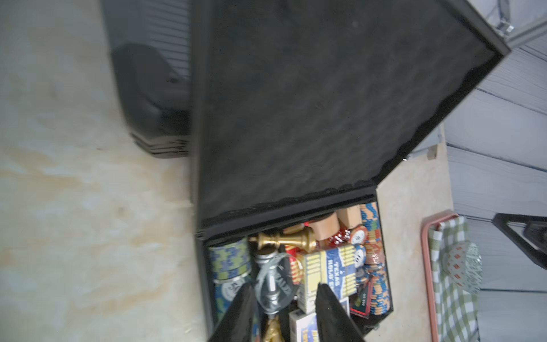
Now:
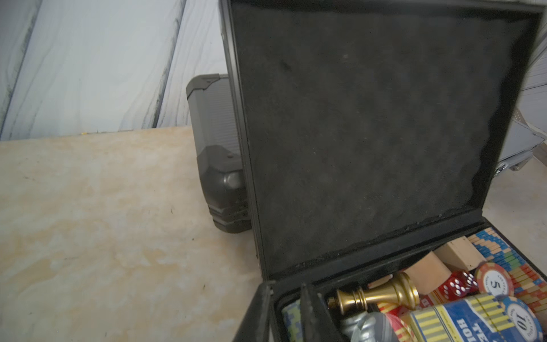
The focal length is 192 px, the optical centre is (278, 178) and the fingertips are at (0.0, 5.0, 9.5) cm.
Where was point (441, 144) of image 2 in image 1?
[381, 135]
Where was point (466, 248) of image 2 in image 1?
[355, 213]
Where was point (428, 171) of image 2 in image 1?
[362, 153]
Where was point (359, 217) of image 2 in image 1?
[296, 179]
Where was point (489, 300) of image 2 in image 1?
[350, 249]
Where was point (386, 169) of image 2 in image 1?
[334, 146]
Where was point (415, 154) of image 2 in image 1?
[361, 139]
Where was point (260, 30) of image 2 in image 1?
out of view
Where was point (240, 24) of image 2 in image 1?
out of view
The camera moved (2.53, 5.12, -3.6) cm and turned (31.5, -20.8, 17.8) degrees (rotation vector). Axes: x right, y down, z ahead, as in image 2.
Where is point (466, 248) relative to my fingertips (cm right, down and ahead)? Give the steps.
Match in image 1: (355, 213)
Lens distortion: small
Corrected for the turn = (355, 213) rotated by (-31.5, 20.8, -17.8) degrees = (540, 322)
Parallax in x = 540 - 466 = 74 px
Pixels from centre = 540 - 278 = 262 px
Depth = (focal length * move right - pixels from centre * move ahead) / parallax = (192 * 2.53 - 262 * (-3.6)) / 74 = (485.76 - (-943.2)) / 74 = 1428.96 / 74 = 19.3 cm
Right of the camera ≈ 19.0 cm
Down from the camera ≈ 6.6 cm
From the fingertips = (right, down, depth) - fingertips = (19.0, 6.6, 19.3) - (0.0, 5.0, 9.5) = (19.0, 1.6, 9.8) cm
Between the fingers? no
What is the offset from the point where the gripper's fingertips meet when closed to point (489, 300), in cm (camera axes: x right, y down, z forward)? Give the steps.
Match in image 1: (350, 249)
Lens distortion: small
Corrected for the turn = (350, 249) rotated by (-31.5, 20.8, -17.8) degrees = (596, 414)
Parallax in y = 414 - 300 = 114 px
Pixels from centre = 414 - 178 = 236 px
Depth = (focal length * move down - pixels from centre * move ahead) / parallax = (192 * 5.12 - 236 * (-3.6)) / 114 = (983.04 - (-849.6)) / 114 = 1832.64 / 114 = 16.1 cm
Right of the camera ≈ 17.9 cm
Down from the camera ≈ 9.6 cm
From the fingertips = (right, down, depth) - fingertips = (17.9, 9.6, 16.1) - (0.0, 5.0, 9.5) = (17.9, 4.6, 6.6) cm
Between the fingers? no
